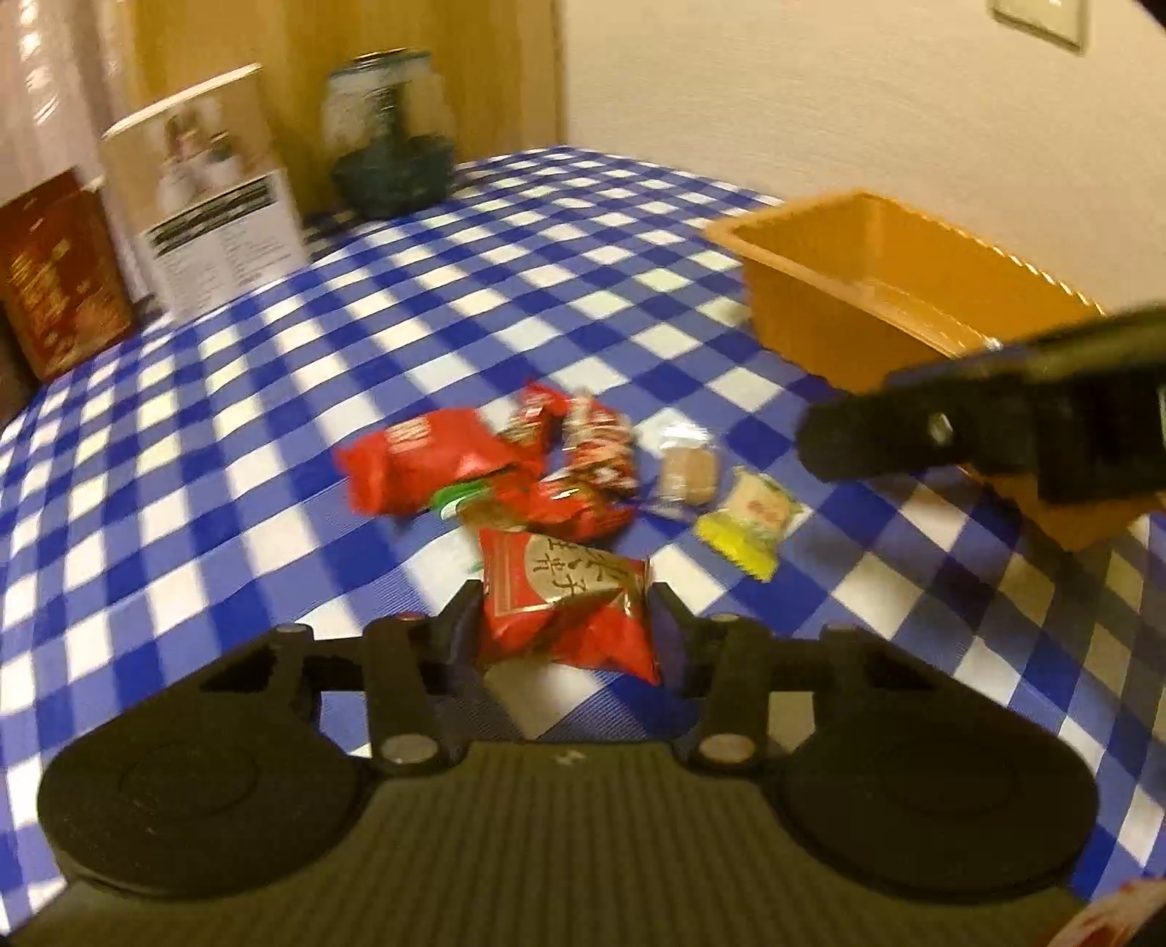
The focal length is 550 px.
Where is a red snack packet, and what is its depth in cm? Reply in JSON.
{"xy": [568, 603], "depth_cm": 13.6}
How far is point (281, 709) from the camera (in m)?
0.063
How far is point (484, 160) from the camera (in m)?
0.618
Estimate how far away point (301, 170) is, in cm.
47.4
